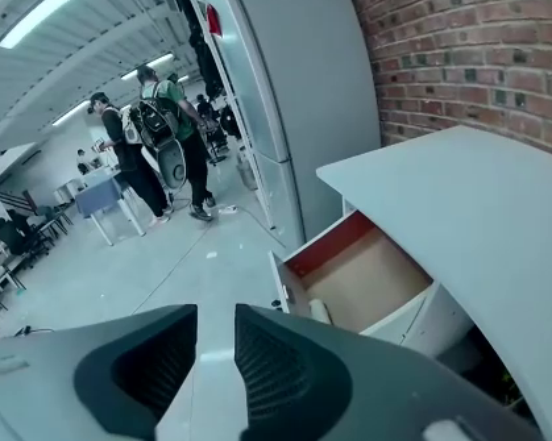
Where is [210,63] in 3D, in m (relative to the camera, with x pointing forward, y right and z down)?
(0.987, -0.354, -0.989)

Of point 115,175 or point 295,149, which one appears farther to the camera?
point 115,175

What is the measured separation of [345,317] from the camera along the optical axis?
482 millimetres

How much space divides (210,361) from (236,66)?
139.3 cm

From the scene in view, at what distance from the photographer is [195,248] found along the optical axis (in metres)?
1.574

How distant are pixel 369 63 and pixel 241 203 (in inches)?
64.65

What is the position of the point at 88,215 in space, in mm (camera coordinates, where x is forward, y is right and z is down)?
(1528, -1995, -31)

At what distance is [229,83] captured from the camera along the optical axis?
102.6 cm

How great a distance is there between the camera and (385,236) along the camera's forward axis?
0.559 metres

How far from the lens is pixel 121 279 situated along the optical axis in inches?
52.92

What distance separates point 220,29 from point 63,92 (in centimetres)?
427.9

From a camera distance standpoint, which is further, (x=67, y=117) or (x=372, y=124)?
(x=67, y=117)

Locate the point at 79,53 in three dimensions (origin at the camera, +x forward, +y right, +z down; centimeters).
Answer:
(141.1, -274.3, -259.7)

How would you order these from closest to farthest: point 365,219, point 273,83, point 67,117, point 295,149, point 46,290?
point 365,219 → point 273,83 → point 295,149 → point 46,290 → point 67,117

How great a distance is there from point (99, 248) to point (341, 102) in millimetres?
2905

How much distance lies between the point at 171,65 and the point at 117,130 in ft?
11.894

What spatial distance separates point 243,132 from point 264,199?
1.644 ft

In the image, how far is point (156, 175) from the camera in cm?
204.3

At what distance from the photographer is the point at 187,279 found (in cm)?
127.7

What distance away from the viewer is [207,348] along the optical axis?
0.858 metres

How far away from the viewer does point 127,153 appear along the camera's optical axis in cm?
159.0

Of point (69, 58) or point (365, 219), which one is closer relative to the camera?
point (365, 219)

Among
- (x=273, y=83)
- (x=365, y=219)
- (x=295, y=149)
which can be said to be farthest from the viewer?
(x=295, y=149)
